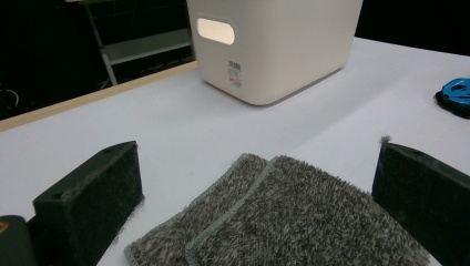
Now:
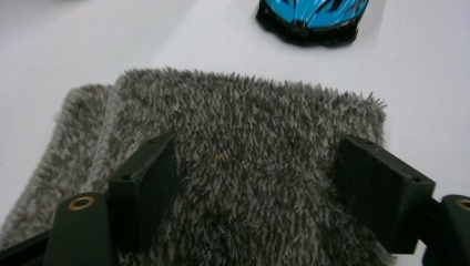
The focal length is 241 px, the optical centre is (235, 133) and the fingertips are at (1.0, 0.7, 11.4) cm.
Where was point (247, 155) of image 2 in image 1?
[332, 222]
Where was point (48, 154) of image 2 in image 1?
[221, 178]
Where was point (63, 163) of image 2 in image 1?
[228, 186]
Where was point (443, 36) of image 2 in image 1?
out of view
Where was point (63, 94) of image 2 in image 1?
[239, 153]
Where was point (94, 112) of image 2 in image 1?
[251, 168]
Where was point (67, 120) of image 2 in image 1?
[237, 166]
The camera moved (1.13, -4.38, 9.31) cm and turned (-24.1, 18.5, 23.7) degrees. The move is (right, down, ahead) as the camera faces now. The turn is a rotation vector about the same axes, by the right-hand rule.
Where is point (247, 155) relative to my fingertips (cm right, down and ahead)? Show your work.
Same point in image 1: (332, 222)
Lens distortion: small
Without the rotation = (332, 222) rotated by (24.1, -18.5, -23.7) degrees = (253, 90)
Parallax in y = 90 - 155 = -65 px
Pixels from centre = 90 - 133 = -43 px
Depth = (focal length * move down - pixels from centre * move ahead) / parallax = (241 * (-4.38) - (-43) * 9.31) / (-65) = (-1055.58 - (-400.33)) / (-65) = -655.25 / (-65) = 10.1 cm
Right of the camera = (x - centre x) * depth / focal length = (247 - 235) * 10.1 / 241 = 0.5 cm
Down from the camera = (y - centre y) * depth / focal length = (155 - 133) * 10.1 / 241 = 0.9 cm
Offset = (right, down, depth) - fingertips = (0.5, 0.9, 10.1) - (1.0, 0.7, 11.4) = (-0.5, 0.2, -1.3) cm
Between the fingers? yes
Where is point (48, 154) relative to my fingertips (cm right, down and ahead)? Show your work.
Same point in image 1: (221, 178)
Lens distortion: small
Without the rotation = (221, 178) rotated by (24.1, -18.5, -23.7) degrees = (139, 96)
Parallax in x = 139 - 48 = 91 px
Pixels from centre = 139 - 235 = -96 px
Depth = (focal length * move right - pixels from centre * move ahead) / parallax = (241 * 1.13 - (-96) * 9.31) / 91 = (272.33 - (-893.76)) / 91 = 1166.09 / 91 = 12.8 cm
Right of the camera = (x - centre x) * depth / focal length = (48 - 235) * 12.8 / 241 = -9.9 cm
Down from the camera = (y - centre y) * depth / focal length = (154 - 133) * 12.8 / 241 = 1.1 cm
Offset = (right, down, depth) - fingertips = (-9.9, 1.1, 12.8) - (1.0, 0.7, 11.4) = (-10.9, 0.4, 1.4) cm
Between the fingers? no
